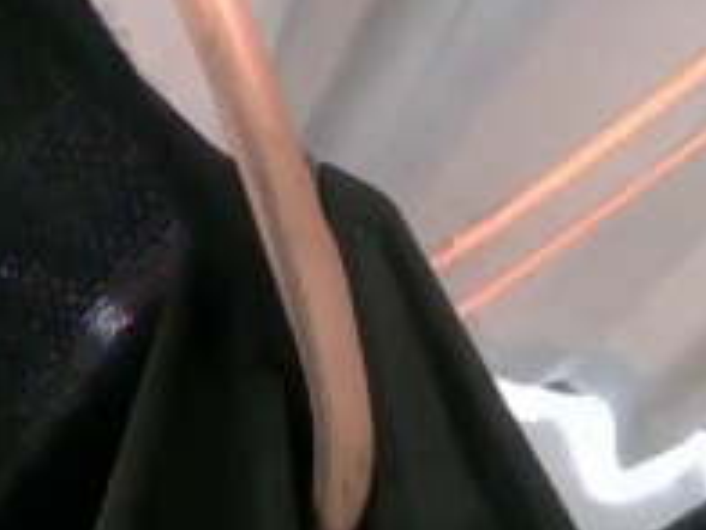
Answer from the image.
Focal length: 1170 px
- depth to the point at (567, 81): 1.074 m
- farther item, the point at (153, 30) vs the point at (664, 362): The point at (664, 362)
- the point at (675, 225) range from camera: 1.225 m
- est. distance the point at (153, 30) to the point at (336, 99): 0.186 m
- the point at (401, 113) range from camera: 1.081 m
